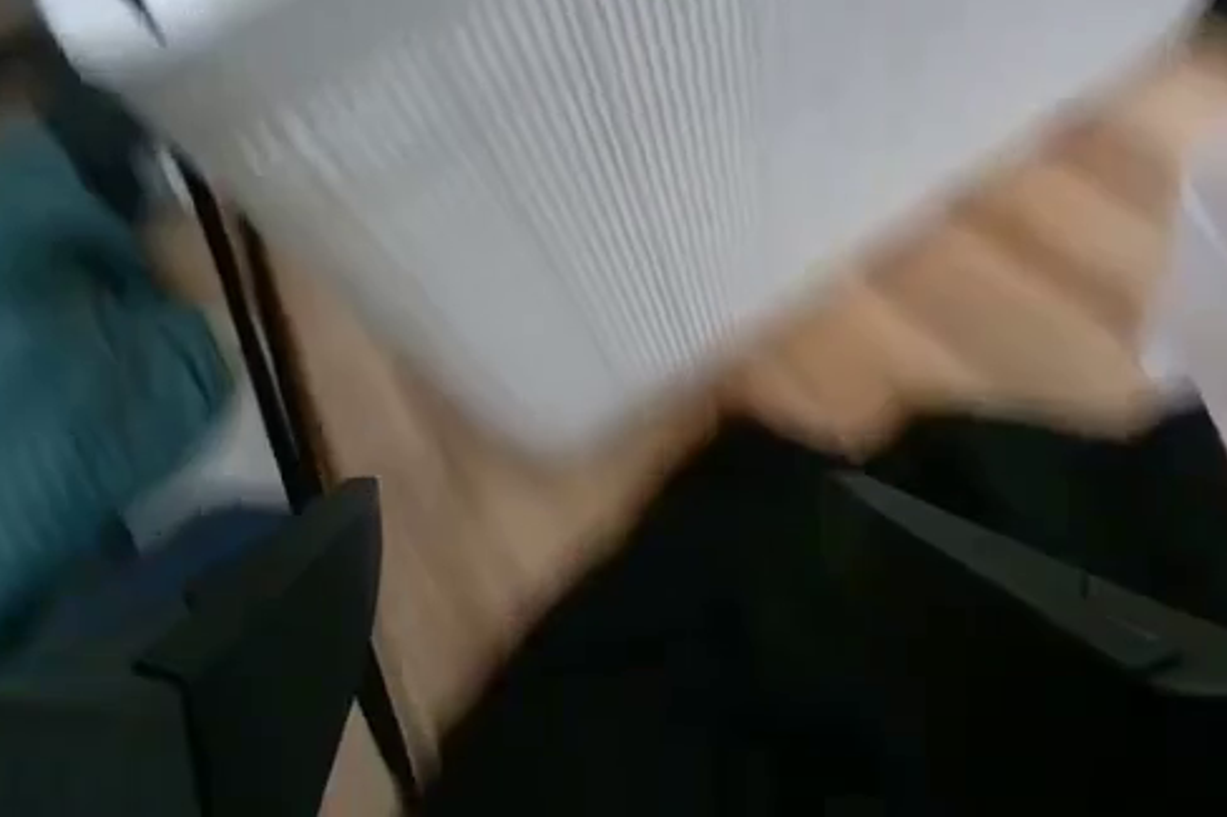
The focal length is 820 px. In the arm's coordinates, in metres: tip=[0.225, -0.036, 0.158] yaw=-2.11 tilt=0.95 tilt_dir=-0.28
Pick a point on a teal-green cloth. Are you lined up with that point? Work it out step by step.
Teal-green cloth: at (11, 385)
Going straight down, the gripper lands at: (754, 701)
Error right in the image: about -0.243 m
Error up in the image: about 0.105 m
Image right, in the arm's axes = (cos(yaw), sin(yaw)) = (cos(-2.11), sin(-2.11)) = (-0.513, -0.858)
Image up, in the arm's axes = (-sin(yaw), cos(yaw)) = (0.858, -0.513)
Move = error right * image right + error up * image up = -0.243 * (-0.513, -0.858) + 0.105 * (0.858, -0.513) = (0.215, 0.155) m
New position = tip + move = (0.225, -0.036) + (0.215, 0.155) = (0.440, 0.119) m
Distance to move = sqrt(0.215^2 + 0.155^2) = 0.265 m
Lined up (within 0.02 m)? 0.265 >= 0.02, so no
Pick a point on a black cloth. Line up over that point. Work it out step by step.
Black cloth: at (670, 705)
Going straight down, the gripper lands at: (754, 701)
Error right in the image: about -0.026 m
Error up in the image: about 0.001 m
Image right, in the arm's axes = (cos(yaw), sin(yaw)) = (cos(-2.11), sin(-2.11)) = (-0.513, -0.858)
Image up, in the arm's axes = (-sin(yaw), cos(yaw)) = (0.858, -0.513)
Move = error right * image right + error up * image up = -0.026 * (-0.513, -0.858) + 0.001 * (0.858, -0.513) = (0.014, 0.022) m
New position = tip + move = (0.225, -0.036) + (0.014, 0.022) = (0.239, -0.014) m
Distance to move = sqrt(0.014^2 + 0.022^2) = 0.026 m
Lined up before moving (within 0.02 m)? 0.026 >= 0.02, so no
